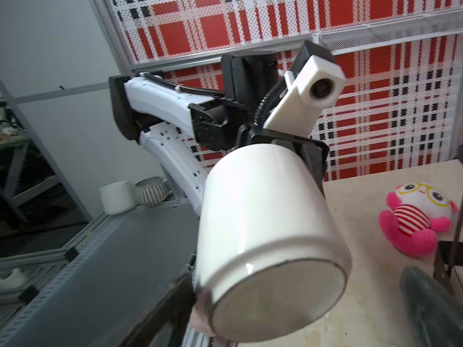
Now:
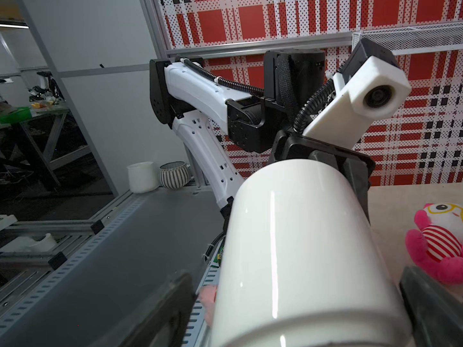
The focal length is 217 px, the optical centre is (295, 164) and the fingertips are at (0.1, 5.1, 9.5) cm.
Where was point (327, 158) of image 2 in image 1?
[284, 144]
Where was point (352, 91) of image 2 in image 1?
[300, 85]
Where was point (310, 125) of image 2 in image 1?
[268, 118]
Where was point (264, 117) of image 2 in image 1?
[227, 116]
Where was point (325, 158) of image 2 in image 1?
[282, 143]
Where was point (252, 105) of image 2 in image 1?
[214, 107]
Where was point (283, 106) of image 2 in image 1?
[243, 104]
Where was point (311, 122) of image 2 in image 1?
[269, 115]
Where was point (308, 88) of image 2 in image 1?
[264, 86]
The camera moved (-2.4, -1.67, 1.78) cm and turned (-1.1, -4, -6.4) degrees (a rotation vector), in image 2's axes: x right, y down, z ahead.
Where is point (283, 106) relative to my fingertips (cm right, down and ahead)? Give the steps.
Match in image 1: (243, 104)
Lens distortion: small, but non-square pixels can throw off triangulation
Depth ≈ 24.0 cm
Right of the camera ≈ -1.3 cm
Down from the camera ≈ -6.0 cm
Offset = (right, down, depth) - fingertips = (-1.3, -6.0, 24.0) - (0.1, 5.1, 9.5) = (-1.4, -11.1, 14.5) cm
If I closed now, would that point be between the fingertips? no
